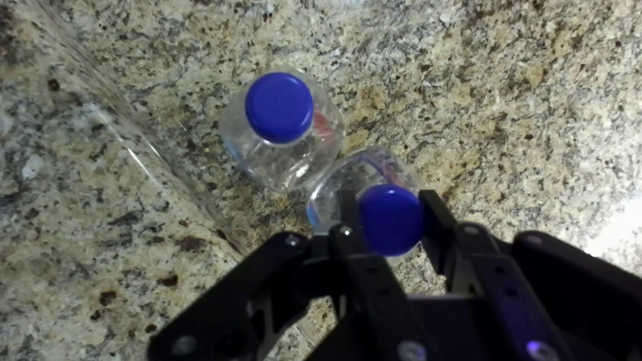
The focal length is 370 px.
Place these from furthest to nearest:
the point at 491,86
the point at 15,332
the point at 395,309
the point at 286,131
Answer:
the point at 491,86 > the point at 15,332 > the point at 286,131 > the point at 395,309

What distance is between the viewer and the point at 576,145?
14.11 inches

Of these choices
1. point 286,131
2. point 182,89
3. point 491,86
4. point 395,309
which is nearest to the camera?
point 395,309

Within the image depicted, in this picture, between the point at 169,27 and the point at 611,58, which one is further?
the point at 611,58

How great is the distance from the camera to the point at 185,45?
1.097 ft

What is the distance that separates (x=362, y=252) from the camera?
11.0 centimetres

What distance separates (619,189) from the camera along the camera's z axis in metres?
0.360

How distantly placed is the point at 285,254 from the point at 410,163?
25.2 cm

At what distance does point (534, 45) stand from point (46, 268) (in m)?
0.433

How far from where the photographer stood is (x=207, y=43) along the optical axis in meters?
0.336

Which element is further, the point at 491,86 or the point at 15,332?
the point at 491,86

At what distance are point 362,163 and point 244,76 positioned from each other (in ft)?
0.596

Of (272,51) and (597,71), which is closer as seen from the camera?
(272,51)

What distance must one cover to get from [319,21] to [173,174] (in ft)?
0.679

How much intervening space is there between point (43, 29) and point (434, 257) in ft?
0.830

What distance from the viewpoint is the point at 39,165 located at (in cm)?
21.0

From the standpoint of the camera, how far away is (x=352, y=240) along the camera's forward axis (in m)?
0.124

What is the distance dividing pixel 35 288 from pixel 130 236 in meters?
0.058

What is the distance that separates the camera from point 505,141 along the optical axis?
35.3 centimetres

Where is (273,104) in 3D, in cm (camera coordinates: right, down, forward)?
(-2.1, -3.3, 15.6)

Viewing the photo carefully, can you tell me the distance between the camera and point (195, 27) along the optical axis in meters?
0.336

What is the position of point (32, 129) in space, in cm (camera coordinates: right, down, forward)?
(-16.6, -3.0, 21.0)

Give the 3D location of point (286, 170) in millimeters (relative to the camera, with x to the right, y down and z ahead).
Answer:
(-20, -6, 205)
